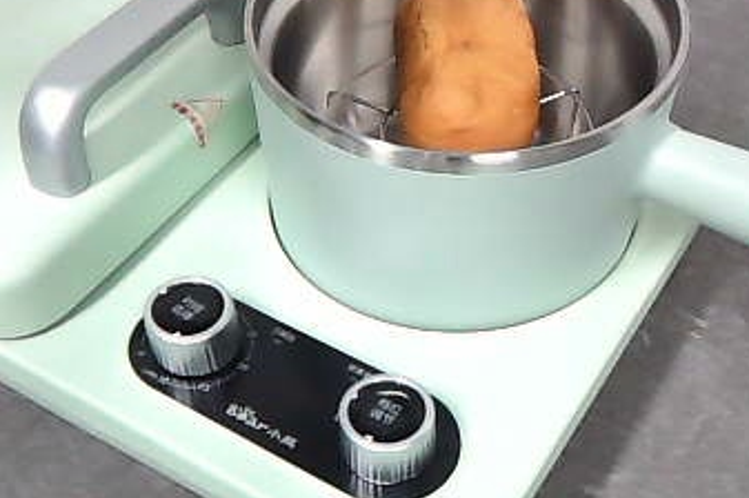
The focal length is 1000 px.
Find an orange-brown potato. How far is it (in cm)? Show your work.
Position in the image: (470, 61)
Edges: (396, 63), (538, 63)
Apparent span = 538 - 396 = 142 px
True span ≈ 5.2 cm
Distance from the camera = focal length * true span / apparent span = 1000 * 5.2 / 142 = 36.6 cm
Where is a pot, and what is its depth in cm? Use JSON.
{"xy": [465, 194], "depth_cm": 32.4}
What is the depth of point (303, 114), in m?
0.326
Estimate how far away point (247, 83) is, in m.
0.426
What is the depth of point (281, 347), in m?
0.376
